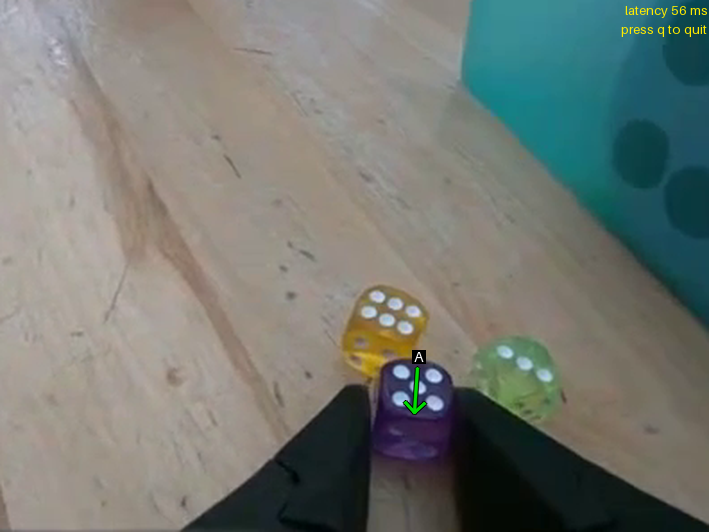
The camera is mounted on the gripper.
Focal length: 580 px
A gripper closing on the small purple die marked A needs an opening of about 1.2 cm.
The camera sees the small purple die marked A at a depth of 9.3 cm.
